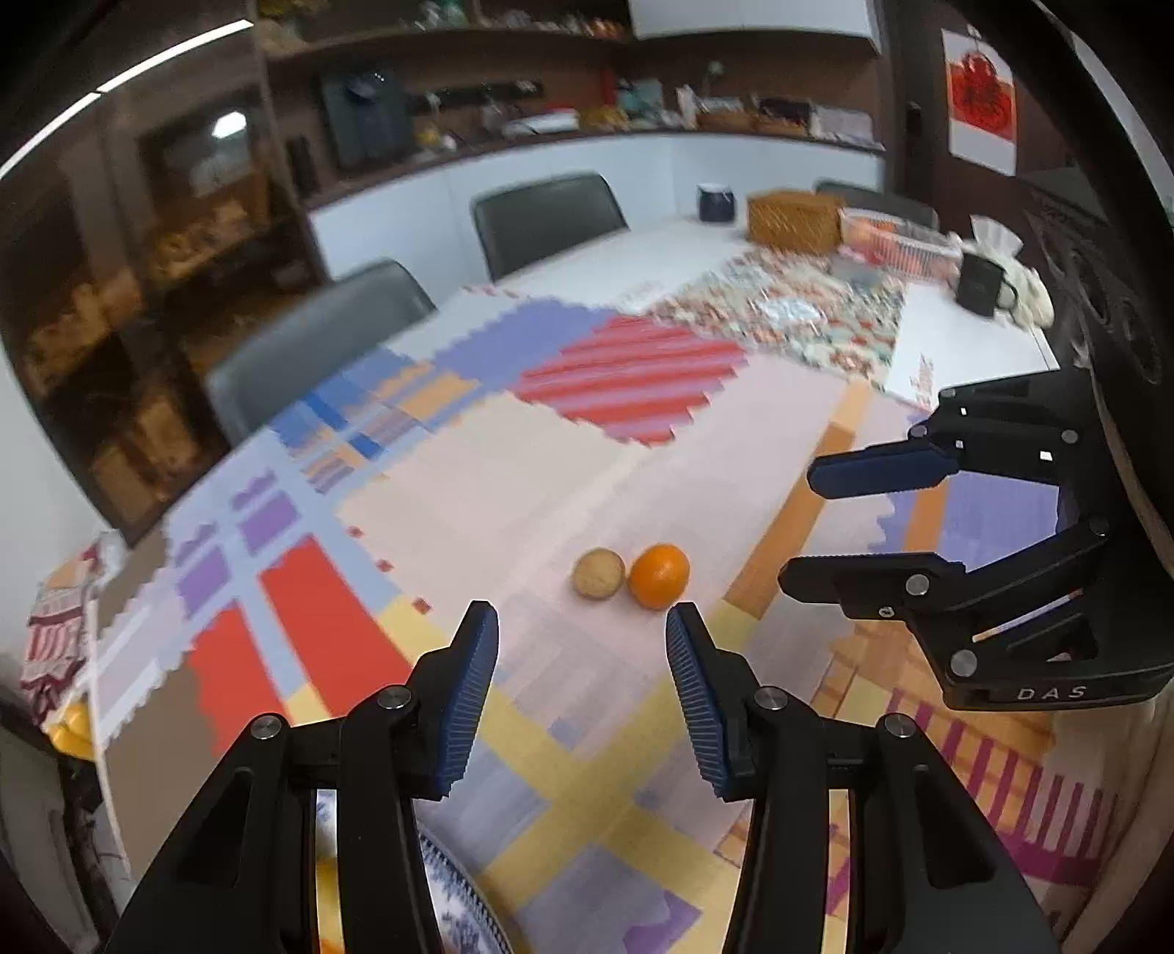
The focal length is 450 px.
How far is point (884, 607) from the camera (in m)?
0.100
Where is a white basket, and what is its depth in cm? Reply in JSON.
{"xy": [882, 240], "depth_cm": 55.8}
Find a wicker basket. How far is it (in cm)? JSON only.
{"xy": [800, 223], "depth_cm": 62.3}
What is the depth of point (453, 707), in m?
0.078
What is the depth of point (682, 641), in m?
0.101
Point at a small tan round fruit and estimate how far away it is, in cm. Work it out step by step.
Pixel: (596, 574)
Edge pixels: (590, 598), (607, 549)
Size in the image = sqrt((607 - 590)^2 + (598 - 549)^2) = 52 px
Real size ≈ 2.8 cm
Depth = focal length * real size / size in the image = 450 * 2.8 / 52 = 24.2 cm
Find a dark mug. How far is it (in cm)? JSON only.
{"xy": [715, 200], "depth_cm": 79.7}
